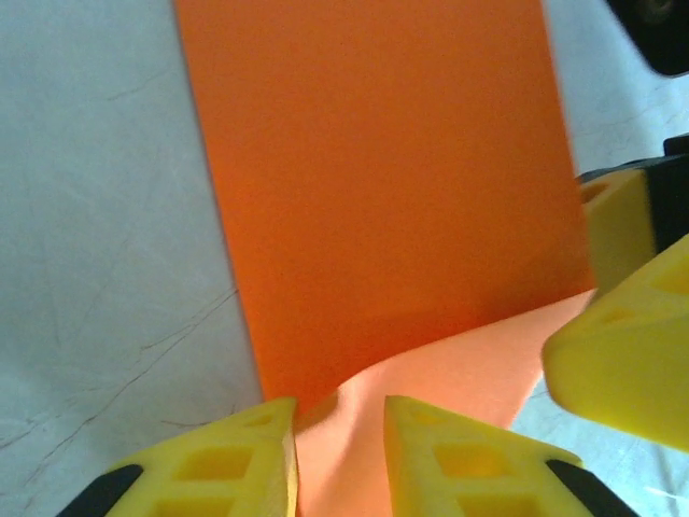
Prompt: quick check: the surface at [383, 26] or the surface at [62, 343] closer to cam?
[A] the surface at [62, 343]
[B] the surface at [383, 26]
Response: [A] the surface at [62, 343]

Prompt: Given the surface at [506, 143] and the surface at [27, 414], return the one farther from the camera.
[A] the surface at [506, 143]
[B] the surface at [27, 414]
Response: [A] the surface at [506, 143]

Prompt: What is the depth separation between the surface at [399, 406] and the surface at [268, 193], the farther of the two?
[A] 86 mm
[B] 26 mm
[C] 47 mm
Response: [B] 26 mm

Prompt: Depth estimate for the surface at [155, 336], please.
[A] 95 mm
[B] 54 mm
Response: [A] 95 mm

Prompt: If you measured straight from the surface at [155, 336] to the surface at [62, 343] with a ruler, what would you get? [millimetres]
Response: 18 mm

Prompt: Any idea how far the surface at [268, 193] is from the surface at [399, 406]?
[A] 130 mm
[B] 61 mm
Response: [B] 61 mm

